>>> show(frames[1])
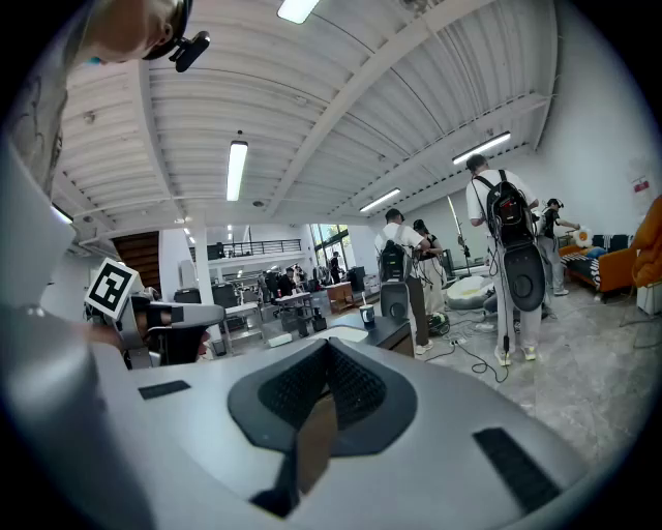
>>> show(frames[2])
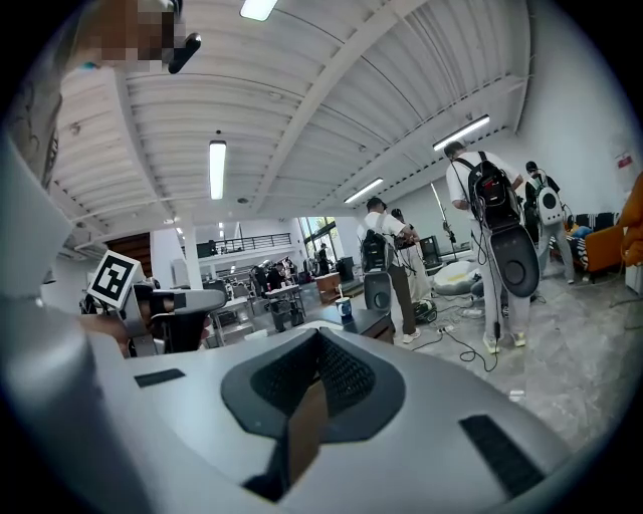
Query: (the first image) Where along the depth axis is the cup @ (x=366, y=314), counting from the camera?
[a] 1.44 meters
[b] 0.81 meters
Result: [b] 0.81 meters
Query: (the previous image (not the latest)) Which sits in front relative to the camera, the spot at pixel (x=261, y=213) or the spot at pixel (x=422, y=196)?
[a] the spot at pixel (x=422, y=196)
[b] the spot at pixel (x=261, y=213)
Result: [b] the spot at pixel (x=261, y=213)
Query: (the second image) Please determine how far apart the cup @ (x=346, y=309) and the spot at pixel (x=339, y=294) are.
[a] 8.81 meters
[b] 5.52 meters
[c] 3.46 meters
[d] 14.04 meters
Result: [c] 3.46 meters
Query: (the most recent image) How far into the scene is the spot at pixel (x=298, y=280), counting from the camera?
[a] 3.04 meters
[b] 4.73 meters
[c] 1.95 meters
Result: [b] 4.73 meters
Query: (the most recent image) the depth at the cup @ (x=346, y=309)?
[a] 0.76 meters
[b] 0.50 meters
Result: [a] 0.76 meters
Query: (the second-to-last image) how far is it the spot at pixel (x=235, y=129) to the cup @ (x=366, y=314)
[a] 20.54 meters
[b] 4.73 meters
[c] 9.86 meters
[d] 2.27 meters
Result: [d] 2.27 meters
